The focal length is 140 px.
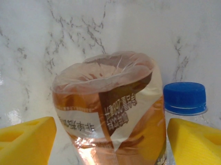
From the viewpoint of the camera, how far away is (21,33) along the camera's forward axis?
0.309 feet

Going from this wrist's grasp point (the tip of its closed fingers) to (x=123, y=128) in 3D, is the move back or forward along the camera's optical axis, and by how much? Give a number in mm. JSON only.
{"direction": "back", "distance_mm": 38}

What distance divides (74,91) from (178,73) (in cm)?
10.9

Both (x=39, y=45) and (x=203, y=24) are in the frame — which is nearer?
(x=39, y=45)

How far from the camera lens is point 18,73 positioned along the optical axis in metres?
0.100

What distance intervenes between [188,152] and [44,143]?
82mm

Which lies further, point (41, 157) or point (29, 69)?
point (29, 69)

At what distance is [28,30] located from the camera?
9.5 cm

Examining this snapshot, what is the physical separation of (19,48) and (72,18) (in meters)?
0.044

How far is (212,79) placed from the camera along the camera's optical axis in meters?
0.139

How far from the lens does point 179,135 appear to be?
0.079m

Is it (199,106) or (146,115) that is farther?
(199,106)

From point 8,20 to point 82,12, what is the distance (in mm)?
50

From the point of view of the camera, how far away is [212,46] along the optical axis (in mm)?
130

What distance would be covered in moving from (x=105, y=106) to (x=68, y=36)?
72 mm

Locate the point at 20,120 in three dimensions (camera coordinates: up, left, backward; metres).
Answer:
(-0.031, 0.072, -0.108)

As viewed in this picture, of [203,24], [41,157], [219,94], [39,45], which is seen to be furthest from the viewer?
[219,94]

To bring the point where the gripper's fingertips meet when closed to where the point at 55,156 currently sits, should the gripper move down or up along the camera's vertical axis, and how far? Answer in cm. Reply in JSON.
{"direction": "down", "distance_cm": 3.8}

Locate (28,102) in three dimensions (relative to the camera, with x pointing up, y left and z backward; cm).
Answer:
(-1.6, 6.5, -10.6)

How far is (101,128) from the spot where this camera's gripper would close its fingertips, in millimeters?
41

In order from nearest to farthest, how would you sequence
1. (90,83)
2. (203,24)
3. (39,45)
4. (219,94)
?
(90,83) → (39,45) → (203,24) → (219,94)

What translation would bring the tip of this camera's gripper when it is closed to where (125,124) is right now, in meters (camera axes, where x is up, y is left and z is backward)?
(0.012, -0.006, 0.038)

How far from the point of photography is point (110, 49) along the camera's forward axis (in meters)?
0.110

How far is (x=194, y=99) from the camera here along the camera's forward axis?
0.308ft

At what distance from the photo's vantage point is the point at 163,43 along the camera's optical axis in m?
0.118

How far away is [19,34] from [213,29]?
16.4 cm

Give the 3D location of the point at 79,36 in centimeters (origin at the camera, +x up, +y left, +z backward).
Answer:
(3.4, 2.3, -10.3)
